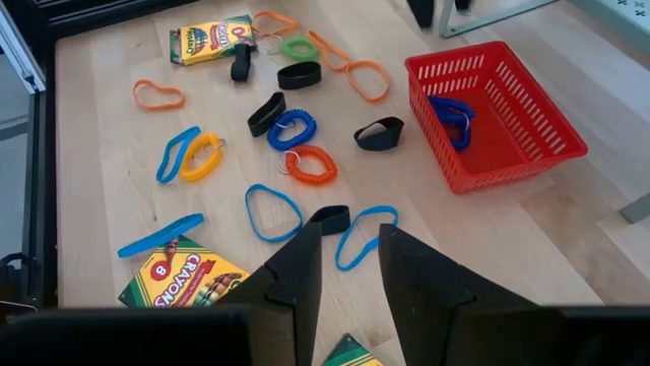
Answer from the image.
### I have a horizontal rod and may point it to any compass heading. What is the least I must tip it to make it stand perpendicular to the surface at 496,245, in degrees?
~90 deg

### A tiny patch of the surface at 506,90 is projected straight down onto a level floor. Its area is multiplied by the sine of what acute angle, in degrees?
~9 deg

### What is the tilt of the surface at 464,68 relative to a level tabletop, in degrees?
~80 deg

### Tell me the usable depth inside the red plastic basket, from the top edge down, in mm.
~55mm

